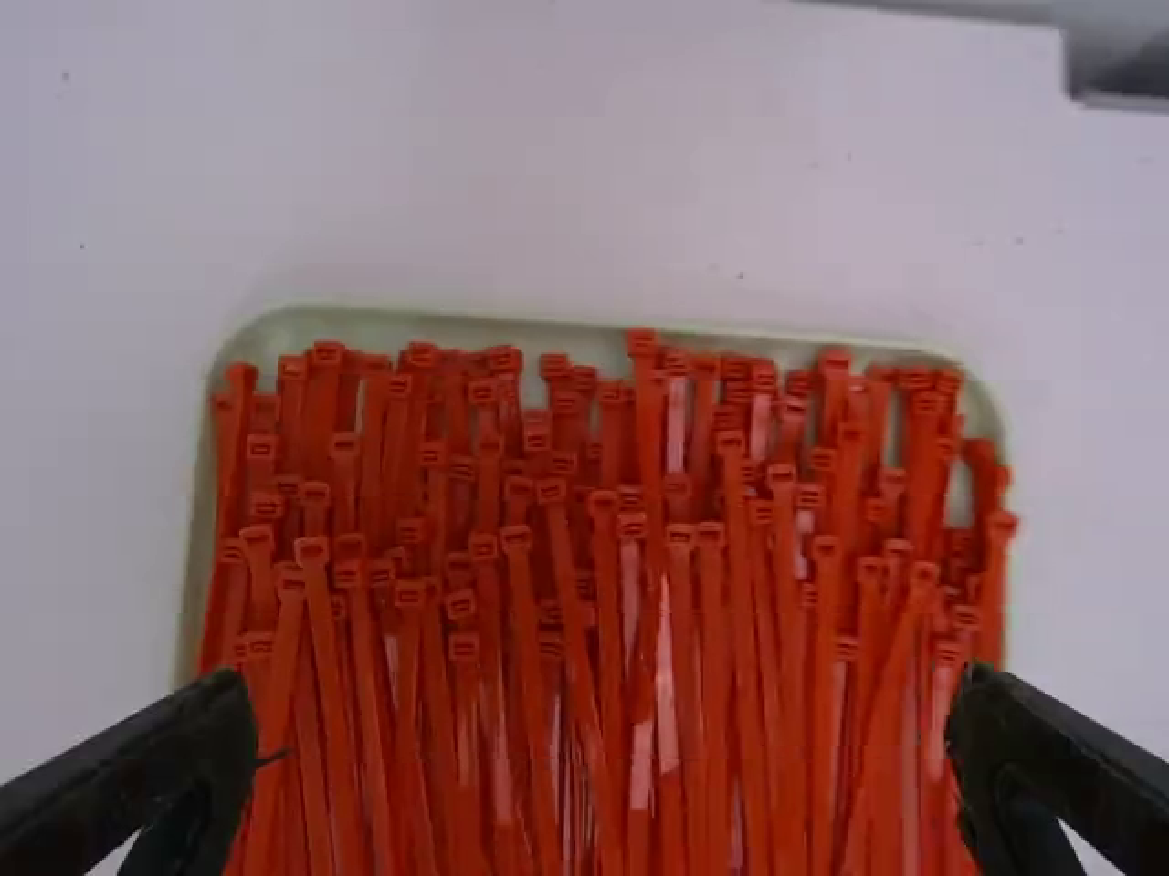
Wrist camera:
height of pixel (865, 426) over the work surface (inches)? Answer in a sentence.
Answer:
It's 0.6 inches up.
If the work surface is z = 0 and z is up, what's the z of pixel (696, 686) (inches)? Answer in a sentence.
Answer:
It's 0.6 inches up.
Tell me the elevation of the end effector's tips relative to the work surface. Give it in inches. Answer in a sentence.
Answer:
The drop is 5.5 inches.
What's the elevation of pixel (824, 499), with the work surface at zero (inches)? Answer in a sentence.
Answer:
It's 0.6 inches up.
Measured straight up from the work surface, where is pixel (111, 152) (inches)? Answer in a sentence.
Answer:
Its height is 0.0 inches.
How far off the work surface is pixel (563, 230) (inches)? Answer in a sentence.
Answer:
Its height is 0.0 inches.
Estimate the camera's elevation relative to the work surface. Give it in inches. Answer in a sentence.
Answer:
The camera is at 9.3 inches.
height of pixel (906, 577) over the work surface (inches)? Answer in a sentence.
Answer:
Its height is 0.7 inches.
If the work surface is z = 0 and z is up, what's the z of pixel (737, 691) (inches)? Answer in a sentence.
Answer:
It's 0.6 inches up.
